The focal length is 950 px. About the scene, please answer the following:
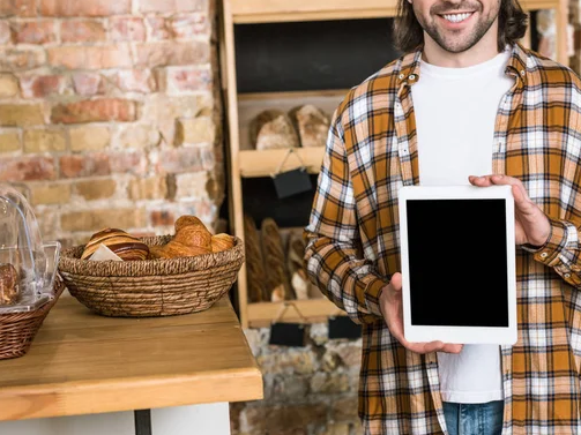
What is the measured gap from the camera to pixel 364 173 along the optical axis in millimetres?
1794

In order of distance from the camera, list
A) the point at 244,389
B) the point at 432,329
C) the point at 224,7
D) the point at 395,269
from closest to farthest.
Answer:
the point at 244,389 → the point at 432,329 → the point at 395,269 → the point at 224,7

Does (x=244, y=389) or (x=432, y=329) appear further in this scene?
(x=432, y=329)

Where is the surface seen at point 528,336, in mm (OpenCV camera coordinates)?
(417, 209, 1663)

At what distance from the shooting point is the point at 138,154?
2.70m

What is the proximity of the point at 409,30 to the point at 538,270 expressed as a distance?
576 mm

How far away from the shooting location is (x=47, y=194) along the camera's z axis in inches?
106

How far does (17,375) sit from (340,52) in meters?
2.07

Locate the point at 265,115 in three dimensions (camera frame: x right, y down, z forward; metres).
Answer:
(-0.08, -0.31, 2.89)

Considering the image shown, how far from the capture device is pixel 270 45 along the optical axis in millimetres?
3083

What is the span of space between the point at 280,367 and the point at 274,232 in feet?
1.36

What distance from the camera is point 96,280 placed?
150 cm

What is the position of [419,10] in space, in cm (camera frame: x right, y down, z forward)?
(23, -37, 170)

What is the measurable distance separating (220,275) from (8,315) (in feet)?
1.22

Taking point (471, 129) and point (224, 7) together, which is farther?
point (224, 7)

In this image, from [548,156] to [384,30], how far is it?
5.08ft

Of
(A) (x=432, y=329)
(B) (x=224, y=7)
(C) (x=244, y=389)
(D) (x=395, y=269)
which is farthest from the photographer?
(B) (x=224, y=7)

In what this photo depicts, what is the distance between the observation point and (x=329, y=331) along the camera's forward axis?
2836 mm

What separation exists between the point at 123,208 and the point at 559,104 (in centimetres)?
141

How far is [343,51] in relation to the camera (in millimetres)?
3112

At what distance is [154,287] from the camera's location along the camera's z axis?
4.92 feet

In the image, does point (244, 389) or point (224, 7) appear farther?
point (224, 7)

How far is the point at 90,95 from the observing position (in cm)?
266
